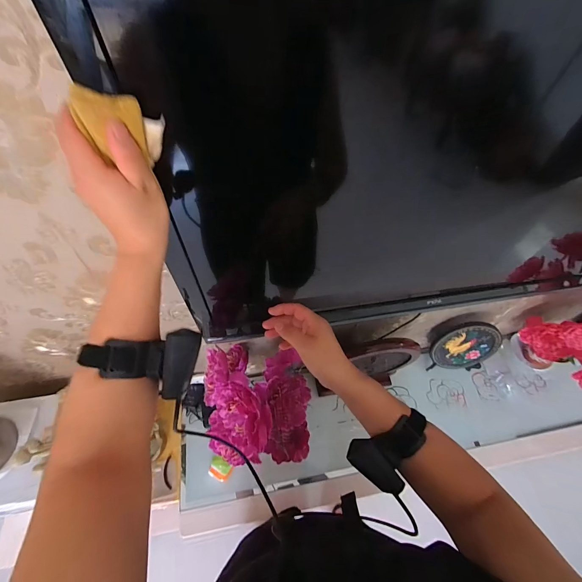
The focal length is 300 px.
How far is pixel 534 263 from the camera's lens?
1.04 m

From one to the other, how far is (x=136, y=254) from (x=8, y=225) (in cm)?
26.3

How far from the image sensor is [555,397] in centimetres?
118.7

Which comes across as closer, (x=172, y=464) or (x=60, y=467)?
(x=60, y=467)

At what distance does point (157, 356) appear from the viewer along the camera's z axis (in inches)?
12.01

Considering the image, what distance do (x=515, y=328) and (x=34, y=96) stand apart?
138.6cm

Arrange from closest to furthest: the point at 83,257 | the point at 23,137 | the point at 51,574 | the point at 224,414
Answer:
the point at 51,574, the point at 23,137, the point at 83,257, the point at 224,414

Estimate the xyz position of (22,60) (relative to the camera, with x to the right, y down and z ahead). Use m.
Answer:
(-0.238, -0.204, 0.264)

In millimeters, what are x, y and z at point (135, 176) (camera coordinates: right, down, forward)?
(-135, -100, 261)

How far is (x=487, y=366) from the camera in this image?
105.6 centimetres

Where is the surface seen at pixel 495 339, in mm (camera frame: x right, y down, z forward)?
(659, 155, 961)

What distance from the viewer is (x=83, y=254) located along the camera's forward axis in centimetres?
45.5

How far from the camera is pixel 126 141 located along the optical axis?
0.24 metres

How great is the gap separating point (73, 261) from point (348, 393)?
0.46 m

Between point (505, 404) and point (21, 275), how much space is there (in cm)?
139.2

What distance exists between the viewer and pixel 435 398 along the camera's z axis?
3.323 ft

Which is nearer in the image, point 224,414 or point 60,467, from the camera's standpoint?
point 60,467

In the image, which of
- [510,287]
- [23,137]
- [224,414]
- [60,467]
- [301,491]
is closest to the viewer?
[60,467]

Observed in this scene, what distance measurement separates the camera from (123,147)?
0.24 metres

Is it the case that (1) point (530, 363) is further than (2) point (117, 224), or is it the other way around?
(1) point (530, 363)

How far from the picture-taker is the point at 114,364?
0.28m

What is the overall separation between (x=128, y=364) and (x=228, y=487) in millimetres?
719

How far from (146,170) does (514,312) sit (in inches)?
46.84
